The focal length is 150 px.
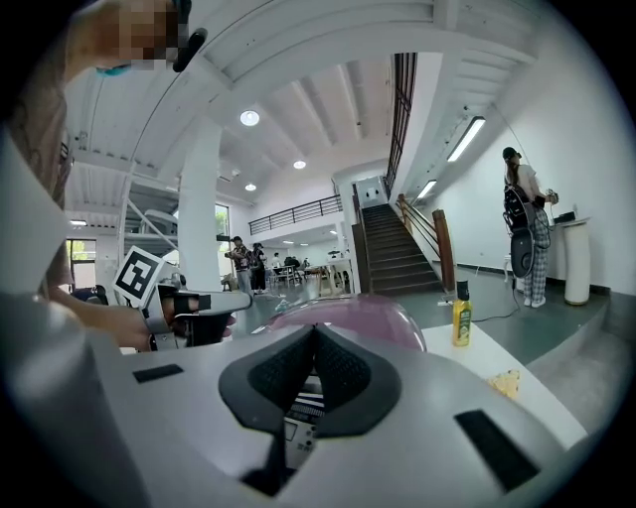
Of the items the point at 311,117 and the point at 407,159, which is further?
the point at 311,117

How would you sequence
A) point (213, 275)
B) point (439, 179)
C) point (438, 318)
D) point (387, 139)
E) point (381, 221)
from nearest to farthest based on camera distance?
point (213, 275) < point (438, 318) < point (439, 179) < point (381, 221) < point (387, 139)

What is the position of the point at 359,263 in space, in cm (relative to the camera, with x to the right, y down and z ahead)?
(68.2, 19.5, 240.7)

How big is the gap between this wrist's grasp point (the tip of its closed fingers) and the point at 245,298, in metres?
0.123

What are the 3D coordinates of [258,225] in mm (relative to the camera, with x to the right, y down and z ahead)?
(-3325, -1467, 8099)

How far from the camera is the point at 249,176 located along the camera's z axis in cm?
711.6

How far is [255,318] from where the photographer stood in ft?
8.049

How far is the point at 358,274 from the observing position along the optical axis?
2.387 m

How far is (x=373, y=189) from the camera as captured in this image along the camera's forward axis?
760.3 cm

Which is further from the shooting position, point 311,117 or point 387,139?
point 387,139

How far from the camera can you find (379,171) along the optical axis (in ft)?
22.070

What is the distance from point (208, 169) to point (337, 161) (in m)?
7.003

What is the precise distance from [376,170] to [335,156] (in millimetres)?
2137

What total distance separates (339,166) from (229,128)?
16.513ft

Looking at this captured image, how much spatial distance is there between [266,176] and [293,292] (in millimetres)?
6765

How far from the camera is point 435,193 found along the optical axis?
3797 millimetres

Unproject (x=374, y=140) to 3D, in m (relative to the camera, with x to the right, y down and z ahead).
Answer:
(2.693, -5.321, 5.953)

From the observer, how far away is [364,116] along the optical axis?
4754 mm

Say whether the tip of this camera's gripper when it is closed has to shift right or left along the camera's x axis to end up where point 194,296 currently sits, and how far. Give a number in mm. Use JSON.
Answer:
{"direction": "left", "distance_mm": 143}

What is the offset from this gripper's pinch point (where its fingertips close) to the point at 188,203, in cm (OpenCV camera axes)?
(-101.2, -43.0, 83.1)

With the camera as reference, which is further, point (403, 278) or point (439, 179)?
point (439, 179)

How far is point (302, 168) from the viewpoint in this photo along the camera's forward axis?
23.942 feet

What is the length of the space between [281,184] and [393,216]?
598.6cm

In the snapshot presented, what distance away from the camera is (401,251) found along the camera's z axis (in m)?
3.162

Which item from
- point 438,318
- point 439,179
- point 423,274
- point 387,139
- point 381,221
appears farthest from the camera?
point 387,139

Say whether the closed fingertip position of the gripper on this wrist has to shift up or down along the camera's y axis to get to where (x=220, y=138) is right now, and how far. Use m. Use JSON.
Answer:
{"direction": "up", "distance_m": 1.218}

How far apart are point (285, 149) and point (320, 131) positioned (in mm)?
1790
